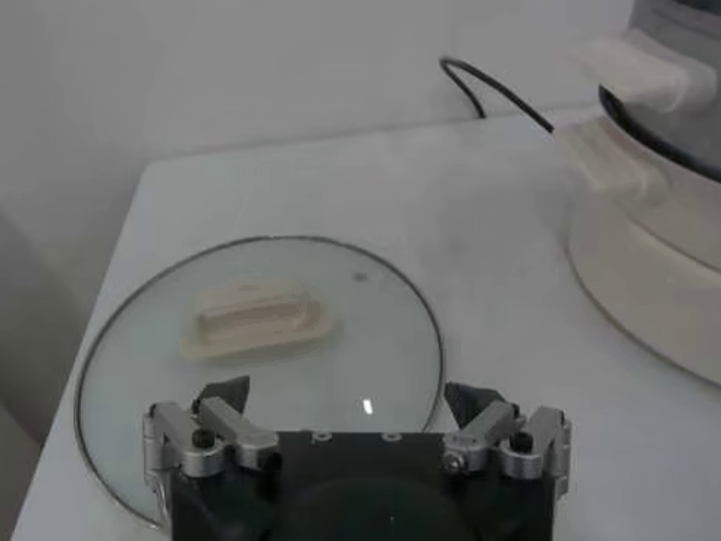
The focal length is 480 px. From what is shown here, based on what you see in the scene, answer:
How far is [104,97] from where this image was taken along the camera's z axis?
546 millimetres

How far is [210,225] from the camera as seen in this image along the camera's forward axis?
0.50 metres

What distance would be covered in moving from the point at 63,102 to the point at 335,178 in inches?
13.07

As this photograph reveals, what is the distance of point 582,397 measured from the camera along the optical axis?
13.82 inches

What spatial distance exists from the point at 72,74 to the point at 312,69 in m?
0.28

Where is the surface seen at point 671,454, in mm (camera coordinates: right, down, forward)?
(196, 116, 319)

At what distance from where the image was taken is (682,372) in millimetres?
364

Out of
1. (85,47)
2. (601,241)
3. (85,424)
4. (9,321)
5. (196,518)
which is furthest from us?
(9,321)

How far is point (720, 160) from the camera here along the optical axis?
286mm

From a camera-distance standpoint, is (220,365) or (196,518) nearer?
(196,518)

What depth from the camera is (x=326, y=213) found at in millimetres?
514

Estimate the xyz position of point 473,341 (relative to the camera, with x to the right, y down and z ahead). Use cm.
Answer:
(8.8, 5.6, 38.8)

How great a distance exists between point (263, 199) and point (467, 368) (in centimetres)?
29.5

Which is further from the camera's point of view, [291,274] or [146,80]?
[146,80]

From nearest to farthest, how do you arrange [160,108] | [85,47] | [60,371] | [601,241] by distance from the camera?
1. [601,241]
2. [85,47]
3. [160,108]
4. [60,371]

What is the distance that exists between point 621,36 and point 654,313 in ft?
0.62

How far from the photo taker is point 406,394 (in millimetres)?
344

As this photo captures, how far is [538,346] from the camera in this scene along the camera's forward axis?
38.4 cm

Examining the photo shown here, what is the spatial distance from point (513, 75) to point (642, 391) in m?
0.45

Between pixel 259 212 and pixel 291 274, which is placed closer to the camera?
pixel 291 274

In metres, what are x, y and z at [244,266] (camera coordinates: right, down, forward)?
(-0.108, -0.003, 0.439)

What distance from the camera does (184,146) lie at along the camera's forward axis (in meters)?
0.60

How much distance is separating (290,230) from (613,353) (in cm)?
30.5
